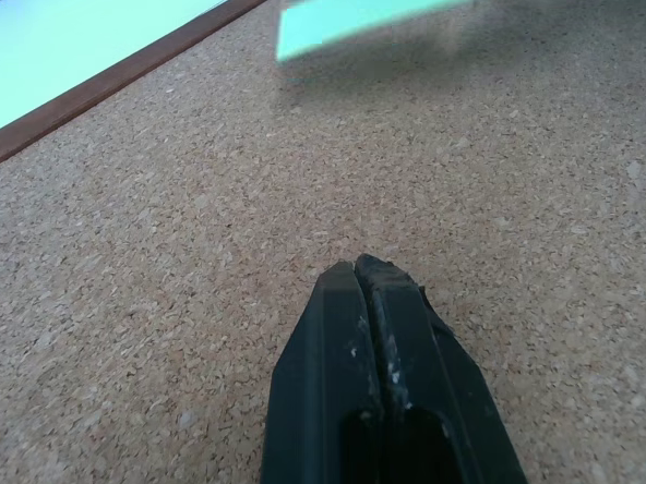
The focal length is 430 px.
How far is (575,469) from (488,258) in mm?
49

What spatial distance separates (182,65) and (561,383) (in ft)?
0.618

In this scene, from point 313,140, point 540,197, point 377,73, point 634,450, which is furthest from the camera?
point 377,73

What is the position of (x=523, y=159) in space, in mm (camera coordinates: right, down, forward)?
(63, -26, 133)

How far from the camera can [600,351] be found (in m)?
0.092

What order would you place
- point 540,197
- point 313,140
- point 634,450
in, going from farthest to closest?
point 313,140
point 540,197
point 634,450

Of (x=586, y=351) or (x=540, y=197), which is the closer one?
(x=586, y=351)

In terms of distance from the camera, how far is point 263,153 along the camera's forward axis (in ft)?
0.477

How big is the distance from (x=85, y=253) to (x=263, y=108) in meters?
0.082

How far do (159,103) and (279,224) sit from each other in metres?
0.089

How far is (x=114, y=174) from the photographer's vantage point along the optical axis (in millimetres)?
144

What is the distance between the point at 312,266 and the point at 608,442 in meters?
0.072

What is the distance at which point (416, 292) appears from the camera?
0.077m

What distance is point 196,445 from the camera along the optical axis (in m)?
0.086

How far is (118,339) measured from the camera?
10.3 centimetres

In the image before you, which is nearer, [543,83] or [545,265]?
[545,265]

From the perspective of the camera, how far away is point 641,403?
8.5 centimetres

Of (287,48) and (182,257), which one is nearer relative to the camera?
(182,257)

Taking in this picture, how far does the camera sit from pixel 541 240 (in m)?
0.112

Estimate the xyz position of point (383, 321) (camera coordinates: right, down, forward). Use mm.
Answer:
(10, 13, 69)

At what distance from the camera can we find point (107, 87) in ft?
0.594

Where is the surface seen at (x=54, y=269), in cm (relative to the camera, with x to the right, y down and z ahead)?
(-7.5, 0.8, 11.9)

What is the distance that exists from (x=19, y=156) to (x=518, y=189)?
0.172 meters
